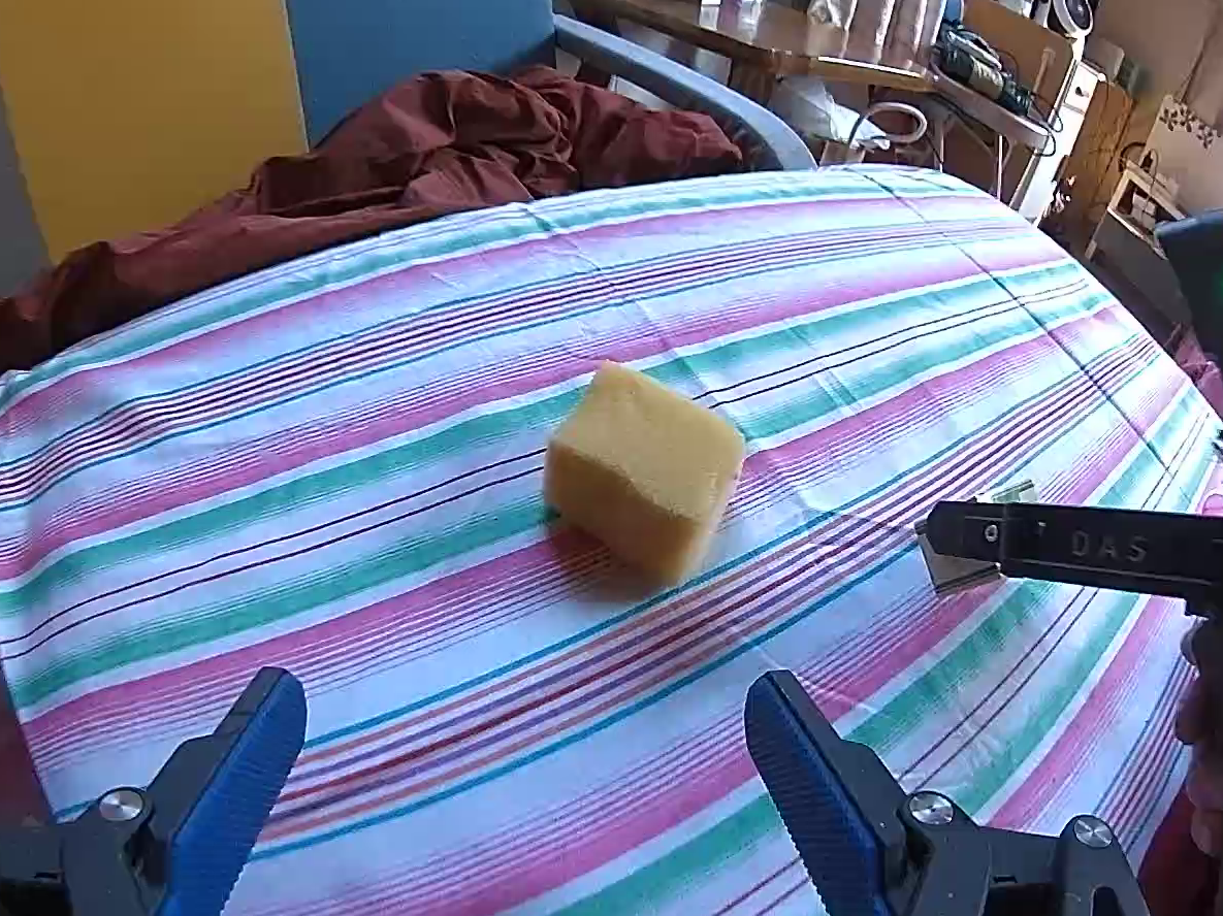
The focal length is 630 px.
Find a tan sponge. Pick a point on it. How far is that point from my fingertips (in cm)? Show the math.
Where the fingertips would meet: pixel (520, 663), depth ≈ 13.1 cm
Tan sponge: pixel (639, 468), depth ≈ 21.0 cm
Forward = object depth − fingertip depth = 21.0 − 13.1 = 7.9 cm
Right of the fingertips ≈ 4.0 cm
Down from the fingertips ≈ -4.5 cm
Straight-line distance = √(forward² + right² + down²) = √(7.9² + 4.0² + (-4.5)²) = 9.9 cm
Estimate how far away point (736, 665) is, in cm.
20.5
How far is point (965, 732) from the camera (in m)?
0.184
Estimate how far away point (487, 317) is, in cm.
30.6
